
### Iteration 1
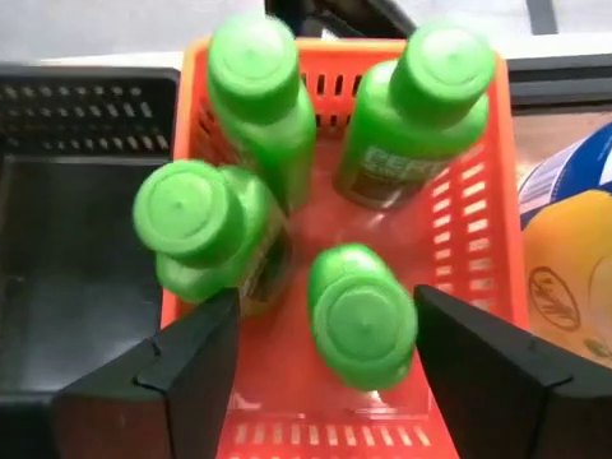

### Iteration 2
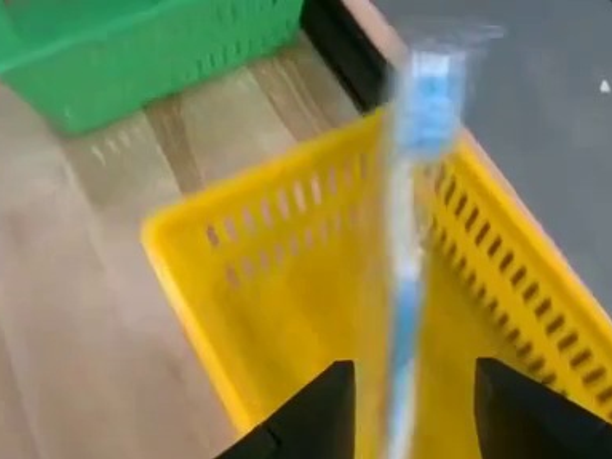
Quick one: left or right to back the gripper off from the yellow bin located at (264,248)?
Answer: right
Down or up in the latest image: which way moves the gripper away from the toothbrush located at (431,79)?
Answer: down
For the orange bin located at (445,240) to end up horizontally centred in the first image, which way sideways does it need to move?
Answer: left
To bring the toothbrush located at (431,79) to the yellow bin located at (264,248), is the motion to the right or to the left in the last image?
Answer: left
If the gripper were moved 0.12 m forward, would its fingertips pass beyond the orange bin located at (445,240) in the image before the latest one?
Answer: Yes.
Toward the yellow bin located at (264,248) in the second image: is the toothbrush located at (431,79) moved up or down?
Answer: down
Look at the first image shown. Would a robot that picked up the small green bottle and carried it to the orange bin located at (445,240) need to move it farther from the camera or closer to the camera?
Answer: farther
